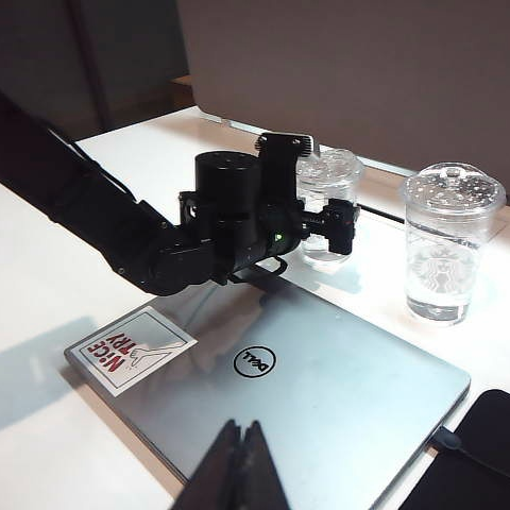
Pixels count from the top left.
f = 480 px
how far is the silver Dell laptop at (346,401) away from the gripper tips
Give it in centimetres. about 33.1cm
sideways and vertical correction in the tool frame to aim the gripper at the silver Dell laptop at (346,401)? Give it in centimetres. 5.2cm right and 23.9cm down
